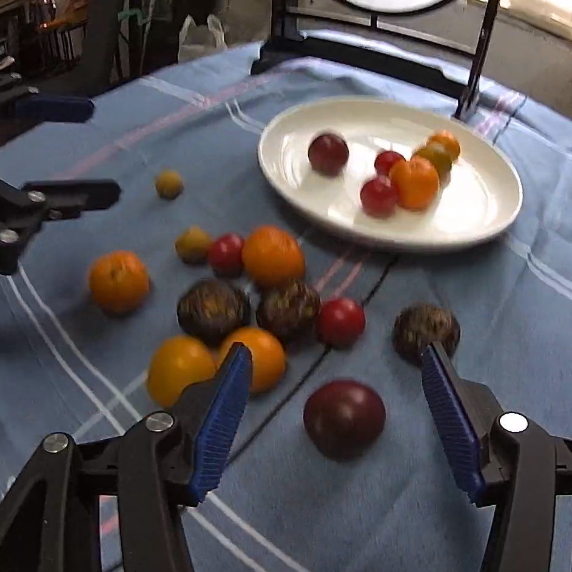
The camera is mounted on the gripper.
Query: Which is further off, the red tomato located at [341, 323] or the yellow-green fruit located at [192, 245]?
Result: yellow-green fruit
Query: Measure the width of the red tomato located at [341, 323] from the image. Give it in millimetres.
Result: 29
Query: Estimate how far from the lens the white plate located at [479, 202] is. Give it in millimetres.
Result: 341
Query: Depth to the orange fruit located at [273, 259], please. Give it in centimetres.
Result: 23.5
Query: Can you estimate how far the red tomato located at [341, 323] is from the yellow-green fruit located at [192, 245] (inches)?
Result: 4.8
